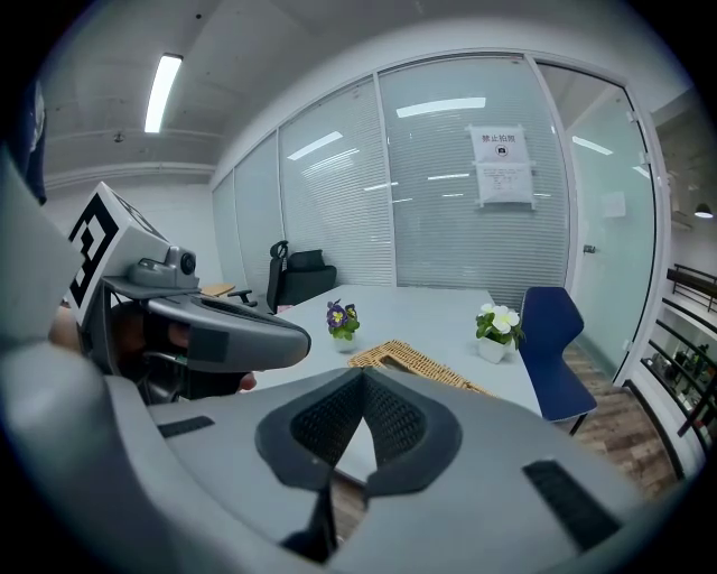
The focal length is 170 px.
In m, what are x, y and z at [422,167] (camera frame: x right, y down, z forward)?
(0.365, -0.707, 0.873)

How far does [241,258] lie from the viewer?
2088 millimetres

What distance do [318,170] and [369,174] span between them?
46.2 cm

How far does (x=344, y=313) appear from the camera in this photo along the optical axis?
44.1 centimetres

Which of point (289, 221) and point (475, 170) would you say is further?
point (289, 221)

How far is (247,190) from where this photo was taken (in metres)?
1.713

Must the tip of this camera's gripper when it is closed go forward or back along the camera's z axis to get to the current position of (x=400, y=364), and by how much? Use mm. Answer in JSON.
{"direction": "forward", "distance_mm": 185}

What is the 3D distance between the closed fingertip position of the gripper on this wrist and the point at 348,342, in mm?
368

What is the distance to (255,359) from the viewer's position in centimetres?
8.4

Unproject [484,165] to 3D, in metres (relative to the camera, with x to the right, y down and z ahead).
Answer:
(0.675, -0.661, 0.700)

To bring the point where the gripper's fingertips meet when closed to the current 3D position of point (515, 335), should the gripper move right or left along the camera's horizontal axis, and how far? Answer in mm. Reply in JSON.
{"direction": "right", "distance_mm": 376}

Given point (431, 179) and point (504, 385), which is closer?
point (504, 385)

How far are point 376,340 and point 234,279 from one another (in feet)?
9.150

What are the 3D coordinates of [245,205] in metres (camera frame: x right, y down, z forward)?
(-1.471, -1.001, 1.786)

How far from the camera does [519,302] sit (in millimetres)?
796

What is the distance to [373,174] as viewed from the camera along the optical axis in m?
1.009

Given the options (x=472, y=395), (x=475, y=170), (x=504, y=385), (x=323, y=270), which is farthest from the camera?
(x=323, y=270)

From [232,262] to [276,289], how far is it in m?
1.697

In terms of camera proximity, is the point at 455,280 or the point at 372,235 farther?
the point at 372,235

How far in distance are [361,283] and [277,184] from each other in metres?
1.298

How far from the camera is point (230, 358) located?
0.240 ft

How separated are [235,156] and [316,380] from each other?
3078 mm

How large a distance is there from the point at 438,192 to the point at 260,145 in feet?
6.660

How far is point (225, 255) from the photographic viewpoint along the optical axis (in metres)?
2.363

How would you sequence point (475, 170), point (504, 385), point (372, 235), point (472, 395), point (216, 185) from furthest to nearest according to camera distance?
point (216, 185) → point (372, 235) → point (475, 170) → point (504, 385) → point (472, 395)

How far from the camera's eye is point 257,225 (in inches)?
68.31

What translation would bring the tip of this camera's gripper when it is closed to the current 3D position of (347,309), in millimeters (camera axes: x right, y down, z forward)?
(-34, 18, 365)
